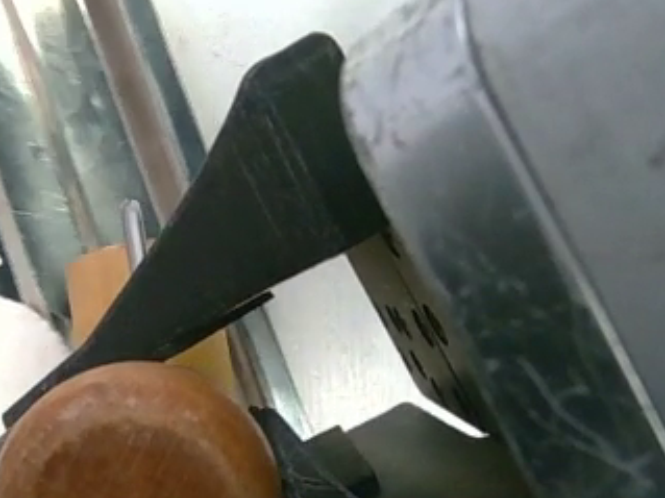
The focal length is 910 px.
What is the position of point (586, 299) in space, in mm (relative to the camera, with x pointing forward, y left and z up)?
(68, -18, -4)

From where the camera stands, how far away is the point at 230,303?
12.9cm

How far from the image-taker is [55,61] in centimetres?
28.4

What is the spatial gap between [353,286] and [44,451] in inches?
8.24

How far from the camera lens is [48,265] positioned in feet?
0.886

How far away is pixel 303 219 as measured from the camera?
0.357 ft

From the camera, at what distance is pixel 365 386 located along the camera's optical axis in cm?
28.6

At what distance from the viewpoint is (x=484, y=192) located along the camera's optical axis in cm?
6.9

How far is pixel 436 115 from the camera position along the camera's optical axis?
0.228ft

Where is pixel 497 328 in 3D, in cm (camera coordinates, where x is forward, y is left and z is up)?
(7.4, -1.3, -0.6)

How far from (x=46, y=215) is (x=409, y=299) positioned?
16.1cm

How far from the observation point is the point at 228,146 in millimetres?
114

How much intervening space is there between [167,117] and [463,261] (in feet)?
0.754

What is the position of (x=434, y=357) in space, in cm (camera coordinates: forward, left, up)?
(15.2, -1.6, -1.8)

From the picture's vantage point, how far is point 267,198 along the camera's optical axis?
0.113 metres

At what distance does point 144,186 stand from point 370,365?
0.091 meters

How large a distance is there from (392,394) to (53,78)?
14.8 centimetres
